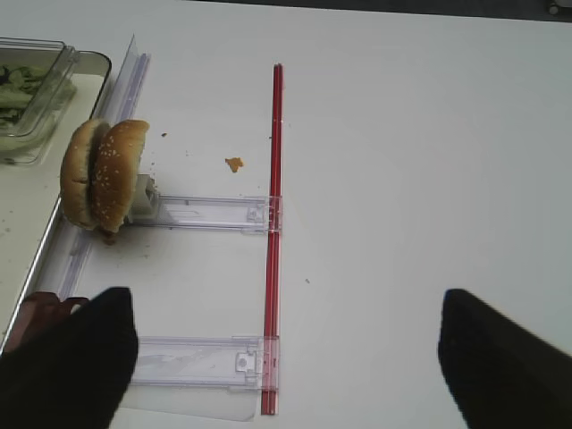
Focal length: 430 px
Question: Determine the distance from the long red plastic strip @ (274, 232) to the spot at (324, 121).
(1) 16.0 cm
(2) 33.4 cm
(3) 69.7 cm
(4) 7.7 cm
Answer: (1)

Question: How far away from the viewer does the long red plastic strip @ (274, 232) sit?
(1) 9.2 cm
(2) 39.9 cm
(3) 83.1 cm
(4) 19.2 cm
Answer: (2)

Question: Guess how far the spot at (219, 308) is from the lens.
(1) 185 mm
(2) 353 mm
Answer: (2)

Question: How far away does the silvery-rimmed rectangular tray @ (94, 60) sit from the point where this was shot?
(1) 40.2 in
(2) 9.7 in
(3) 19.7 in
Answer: (3)

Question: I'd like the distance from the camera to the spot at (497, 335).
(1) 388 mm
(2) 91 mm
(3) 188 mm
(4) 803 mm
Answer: (2)

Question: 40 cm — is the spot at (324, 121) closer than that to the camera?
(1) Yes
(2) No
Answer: (2)

